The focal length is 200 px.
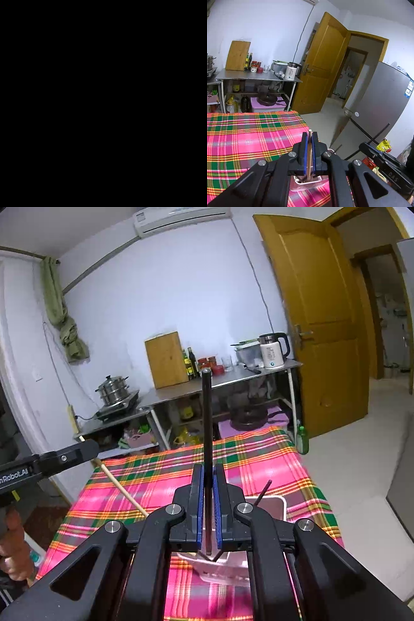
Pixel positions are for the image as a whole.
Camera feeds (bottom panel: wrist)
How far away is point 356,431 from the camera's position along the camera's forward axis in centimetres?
143.2

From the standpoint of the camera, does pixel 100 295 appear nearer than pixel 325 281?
No

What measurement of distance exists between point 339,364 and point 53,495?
10.177 feet

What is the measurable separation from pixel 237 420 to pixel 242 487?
103.7cm

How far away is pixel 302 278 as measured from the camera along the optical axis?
1.064 metres

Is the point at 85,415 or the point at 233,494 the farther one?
the point at 85,415

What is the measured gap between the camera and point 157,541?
5.8cm

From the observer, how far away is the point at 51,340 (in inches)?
46.32

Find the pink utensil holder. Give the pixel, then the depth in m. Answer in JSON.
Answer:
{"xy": [272, 505], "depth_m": 0.244}

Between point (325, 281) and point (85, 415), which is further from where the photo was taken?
point (85, 415)

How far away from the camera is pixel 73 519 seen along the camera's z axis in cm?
45.5

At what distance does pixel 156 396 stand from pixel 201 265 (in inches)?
47.08

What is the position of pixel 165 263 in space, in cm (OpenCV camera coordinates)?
(-35.6, -131.5, 131.0)

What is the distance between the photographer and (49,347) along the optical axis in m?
1.165

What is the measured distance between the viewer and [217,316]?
151.1cm

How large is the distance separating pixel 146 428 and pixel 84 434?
53.7cm

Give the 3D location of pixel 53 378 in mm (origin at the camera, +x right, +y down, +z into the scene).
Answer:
(-1223, -295, 1203)

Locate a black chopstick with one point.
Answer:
(206, 429)

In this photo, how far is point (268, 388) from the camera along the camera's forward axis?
1.609m
